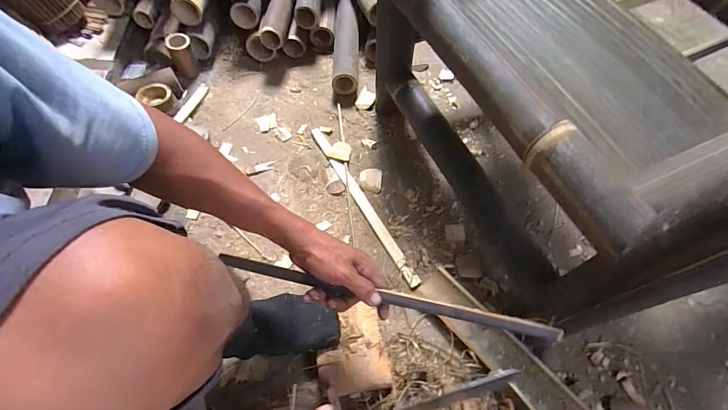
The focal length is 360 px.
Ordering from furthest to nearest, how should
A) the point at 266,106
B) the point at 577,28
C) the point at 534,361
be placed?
the point at 266,106 → the point at 534,361 → the point at 577,28

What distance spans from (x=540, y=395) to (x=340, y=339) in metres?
0.329

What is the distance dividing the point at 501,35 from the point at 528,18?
68 mm

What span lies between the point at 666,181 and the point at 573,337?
36.0 cm

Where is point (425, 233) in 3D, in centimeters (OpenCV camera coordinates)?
(12.4, 5.9, 72.5)

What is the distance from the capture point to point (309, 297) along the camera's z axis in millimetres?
454

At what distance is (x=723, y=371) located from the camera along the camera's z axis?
610 mm

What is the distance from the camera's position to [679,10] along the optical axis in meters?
1.011

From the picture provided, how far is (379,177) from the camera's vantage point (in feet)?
2.588

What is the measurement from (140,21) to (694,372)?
1.379 meters

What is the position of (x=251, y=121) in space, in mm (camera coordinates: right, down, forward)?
(-269, -199, 856)

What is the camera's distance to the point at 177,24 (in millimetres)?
875

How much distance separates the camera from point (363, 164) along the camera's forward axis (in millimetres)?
806

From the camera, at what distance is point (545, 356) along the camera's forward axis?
616 mm

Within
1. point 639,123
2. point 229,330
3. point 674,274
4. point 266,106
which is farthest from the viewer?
point 266,106

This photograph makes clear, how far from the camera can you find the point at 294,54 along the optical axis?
0.962 meters

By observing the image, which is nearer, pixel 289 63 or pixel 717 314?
pixel 717 314

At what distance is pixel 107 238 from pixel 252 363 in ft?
1.711

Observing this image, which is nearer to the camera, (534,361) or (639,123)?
(639,123)

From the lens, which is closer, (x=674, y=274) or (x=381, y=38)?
(x=674, y=274)

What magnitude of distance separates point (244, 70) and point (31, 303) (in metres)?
0.922

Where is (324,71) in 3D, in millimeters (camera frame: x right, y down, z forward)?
(-105, -350, 941)

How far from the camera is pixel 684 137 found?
0.432 metres
